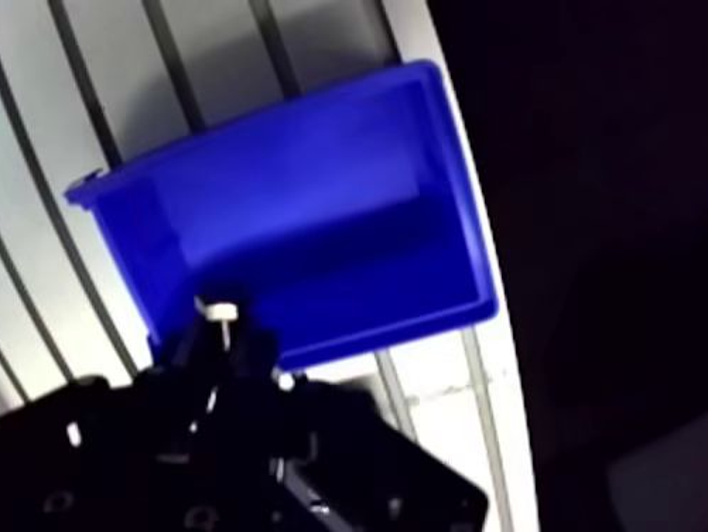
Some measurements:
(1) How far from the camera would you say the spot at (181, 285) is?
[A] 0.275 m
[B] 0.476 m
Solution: A
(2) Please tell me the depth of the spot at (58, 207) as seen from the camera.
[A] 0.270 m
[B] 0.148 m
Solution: A
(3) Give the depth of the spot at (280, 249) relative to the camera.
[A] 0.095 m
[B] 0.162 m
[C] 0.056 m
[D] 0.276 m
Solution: D
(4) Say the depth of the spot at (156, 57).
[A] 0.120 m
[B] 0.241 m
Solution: B
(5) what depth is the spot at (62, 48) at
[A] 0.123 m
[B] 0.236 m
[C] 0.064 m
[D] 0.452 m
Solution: B
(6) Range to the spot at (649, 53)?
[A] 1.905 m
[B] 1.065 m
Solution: B
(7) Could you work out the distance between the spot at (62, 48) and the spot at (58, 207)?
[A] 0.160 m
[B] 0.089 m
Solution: B
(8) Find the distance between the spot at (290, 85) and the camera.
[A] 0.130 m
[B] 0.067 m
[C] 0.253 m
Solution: C
